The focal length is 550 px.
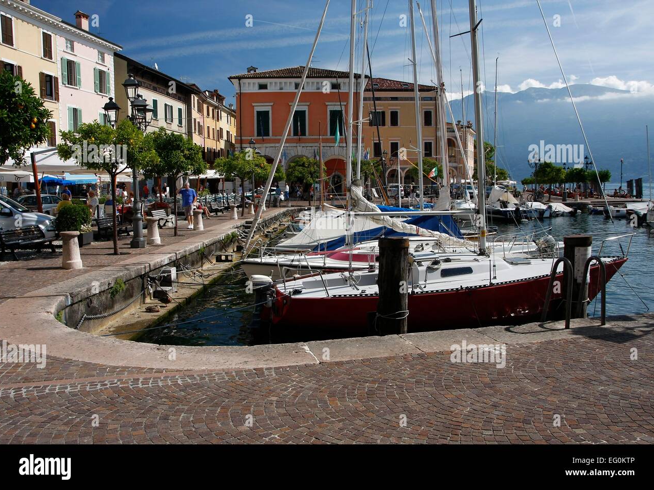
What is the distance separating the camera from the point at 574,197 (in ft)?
199

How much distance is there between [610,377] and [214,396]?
4.01 metres

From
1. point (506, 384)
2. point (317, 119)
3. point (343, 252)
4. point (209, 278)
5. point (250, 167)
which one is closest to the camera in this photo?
point (506, 384)

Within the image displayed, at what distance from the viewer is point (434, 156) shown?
55317 millimetres

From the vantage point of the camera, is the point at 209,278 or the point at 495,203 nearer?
the point at 209,278

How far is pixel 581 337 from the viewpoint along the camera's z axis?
23.2 ft

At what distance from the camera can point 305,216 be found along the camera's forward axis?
2514cm

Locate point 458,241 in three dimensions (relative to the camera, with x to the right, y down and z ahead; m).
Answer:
(3.36, -0.10, 13.95)

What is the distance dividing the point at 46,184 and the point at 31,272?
24.1 metres

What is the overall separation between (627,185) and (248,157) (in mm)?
52571

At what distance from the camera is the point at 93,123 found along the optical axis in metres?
14.5

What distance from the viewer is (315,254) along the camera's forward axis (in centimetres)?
1447

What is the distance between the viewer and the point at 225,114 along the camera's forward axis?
70.7 m

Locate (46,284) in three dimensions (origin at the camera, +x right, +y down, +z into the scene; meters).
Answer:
(-5.58, 0.79, 10.86)

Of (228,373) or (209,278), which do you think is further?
(209,278)

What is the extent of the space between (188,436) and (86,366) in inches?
94.5

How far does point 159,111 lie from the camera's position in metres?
46.7

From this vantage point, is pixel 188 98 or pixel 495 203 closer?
pixel 495 203

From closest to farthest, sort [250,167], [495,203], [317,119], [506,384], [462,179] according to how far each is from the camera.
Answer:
[506,384] < [250,167] < [495,203] < [317,119] < [462,179]

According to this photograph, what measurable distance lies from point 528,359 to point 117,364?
468 cm

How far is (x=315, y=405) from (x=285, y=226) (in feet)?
89.4

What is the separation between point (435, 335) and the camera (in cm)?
725

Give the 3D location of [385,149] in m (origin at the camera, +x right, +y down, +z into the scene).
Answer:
(5.85, -9.53, 54.60)
